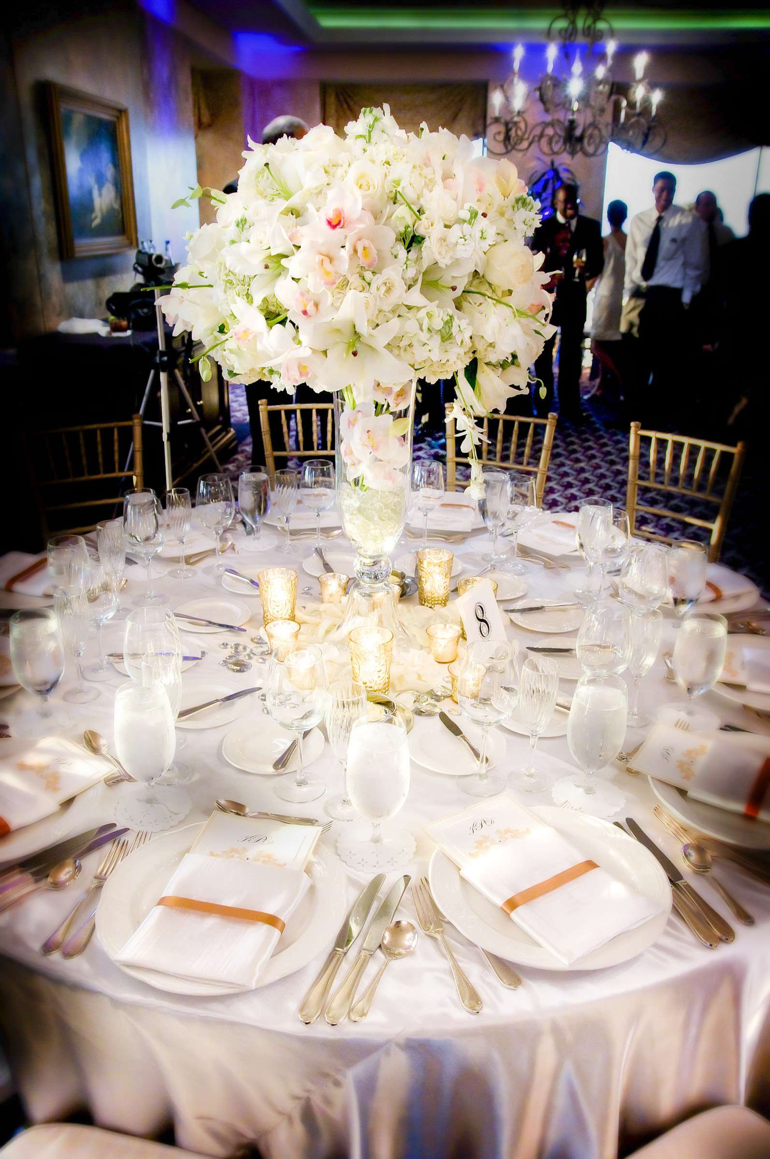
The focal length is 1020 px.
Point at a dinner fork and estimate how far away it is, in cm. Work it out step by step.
Position in the image: (437, 934)
Opposite edges: (414, 883), (477, 1013)
Span in pixels = √((477 - 414)² + (1013 - 883)²) = 144 px
Actual span ≈ 15.8 cm
Distance = focal length × actual span / span in pixels = 1020 × 15.8 / 144 = 111.9 cm
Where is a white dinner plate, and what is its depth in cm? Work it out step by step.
Position in the image: (154, 879)
Opposite edges: (101, 904), (340, 918)
Span in pixels = √((340 - 101)² + (918 - 904)²) = 239 px
Actual span ≈ 26.6 cm
Distance = focal length × actual span / span in pixels = 1020 × 26.6 / 239 = 113.5 cm
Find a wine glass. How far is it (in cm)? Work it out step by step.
Position in the image: (297, 710)
Opposite edges: (297, 646), (298, 802)
Span in pixels = √((298 - 297)² + (802 - 646)²) = 156 px
Actual span ≈ 20.2 cm
Distance = focal length × actual span / span in pixels = 1020 × 20.2 / 156 = 132.1 cm
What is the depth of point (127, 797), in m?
1.32
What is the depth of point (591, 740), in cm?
130.8
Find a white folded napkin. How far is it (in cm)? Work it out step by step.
Position in the image: (544, 874)
Opposite edges: (449, 818), (623, 932)
Span in pixels = √((623 - 449)² + (932 - 818)²) = 208 px
Actual span ≈ 23.7 cm
Distance = focal length × actual span / span in pixels = 1020 × 23.7 / 208 = 116.2 cm
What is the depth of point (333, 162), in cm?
137.8
